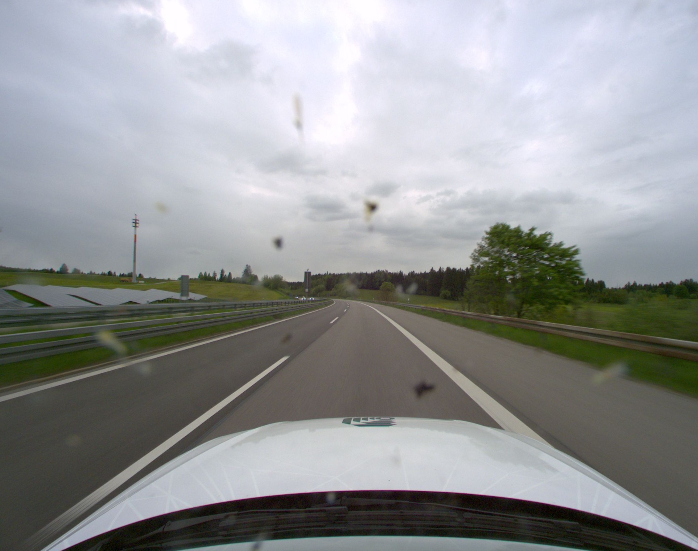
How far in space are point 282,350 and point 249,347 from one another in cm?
141

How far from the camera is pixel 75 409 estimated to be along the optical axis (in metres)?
4.76

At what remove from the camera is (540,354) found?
307 inches

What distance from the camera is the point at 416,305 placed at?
1282 inches

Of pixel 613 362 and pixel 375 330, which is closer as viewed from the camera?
pixel 613 362

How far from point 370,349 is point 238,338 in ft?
21.6

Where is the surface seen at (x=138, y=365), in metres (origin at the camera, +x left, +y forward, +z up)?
(5.12, 7.99, -2.19)

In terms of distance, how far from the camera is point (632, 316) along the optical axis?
45.9ft

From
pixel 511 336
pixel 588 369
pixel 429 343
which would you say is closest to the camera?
pixel 588 369

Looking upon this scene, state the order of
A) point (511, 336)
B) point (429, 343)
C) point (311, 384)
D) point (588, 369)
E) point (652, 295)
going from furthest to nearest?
point (652, 295), point (511, 336), point (429, 343), point (588, 369), point (311, 384)

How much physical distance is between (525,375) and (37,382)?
30.8 ft

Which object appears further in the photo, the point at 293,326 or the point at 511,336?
the point at 293,326

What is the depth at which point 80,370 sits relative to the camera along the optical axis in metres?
7.39

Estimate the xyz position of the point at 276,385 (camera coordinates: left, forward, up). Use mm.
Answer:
(1277, 5661, -1932)

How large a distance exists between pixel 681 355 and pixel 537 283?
16903 mm

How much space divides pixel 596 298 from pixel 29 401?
20300 mm

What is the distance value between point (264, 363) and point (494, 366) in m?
5.21

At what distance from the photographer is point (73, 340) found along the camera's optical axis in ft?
25.5

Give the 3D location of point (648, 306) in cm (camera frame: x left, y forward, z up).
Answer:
(-1425, 1455, -148)

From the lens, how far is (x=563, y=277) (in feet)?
70.8

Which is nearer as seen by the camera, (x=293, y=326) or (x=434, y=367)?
(x=434, y=367)

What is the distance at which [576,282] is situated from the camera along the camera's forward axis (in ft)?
72.6

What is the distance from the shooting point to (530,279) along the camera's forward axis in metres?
22.0
